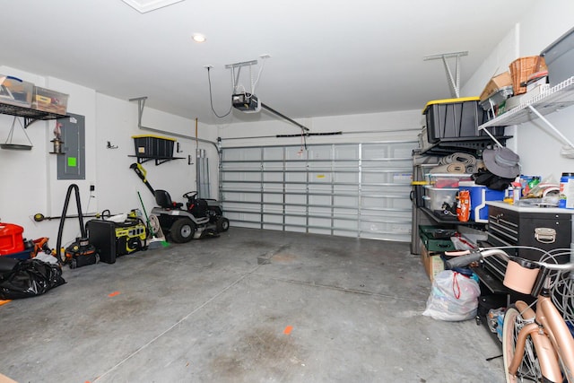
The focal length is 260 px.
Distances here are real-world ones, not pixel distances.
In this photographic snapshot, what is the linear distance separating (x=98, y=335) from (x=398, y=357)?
2.37 meters

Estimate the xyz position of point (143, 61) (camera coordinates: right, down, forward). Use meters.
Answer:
(-1.75, -1.59, 3.15)

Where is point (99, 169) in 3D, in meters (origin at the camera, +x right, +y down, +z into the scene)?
(-3.26, -0.39, 4.48)

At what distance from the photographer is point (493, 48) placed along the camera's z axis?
2.76m

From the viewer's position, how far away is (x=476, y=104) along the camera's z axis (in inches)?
99.2

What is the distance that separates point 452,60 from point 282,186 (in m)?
4.34

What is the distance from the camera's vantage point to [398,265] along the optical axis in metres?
3.87

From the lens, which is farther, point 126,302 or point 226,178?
point 226,178

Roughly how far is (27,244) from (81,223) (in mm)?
707

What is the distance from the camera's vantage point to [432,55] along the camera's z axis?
296 cm

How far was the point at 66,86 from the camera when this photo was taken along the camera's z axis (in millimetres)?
3879

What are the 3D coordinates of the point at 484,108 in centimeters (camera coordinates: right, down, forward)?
(181, -75, 236)

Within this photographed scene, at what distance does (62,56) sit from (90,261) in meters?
2.73

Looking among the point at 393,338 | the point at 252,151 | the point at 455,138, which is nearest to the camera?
the point at 393,338

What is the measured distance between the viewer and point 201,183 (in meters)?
6.82

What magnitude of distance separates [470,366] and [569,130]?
5.53 ft

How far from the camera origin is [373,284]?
3.16 meters

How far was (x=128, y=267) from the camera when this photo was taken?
12.1 ft

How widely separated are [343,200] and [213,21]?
14.9 ft

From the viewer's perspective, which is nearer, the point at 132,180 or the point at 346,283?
the point at 346,283

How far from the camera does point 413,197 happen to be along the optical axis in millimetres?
4539

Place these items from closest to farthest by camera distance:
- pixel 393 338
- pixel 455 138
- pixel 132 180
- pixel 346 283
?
1. pixel 393 338
2. pixel 455 138
3. pixel 346 283
4. pixel 132 180
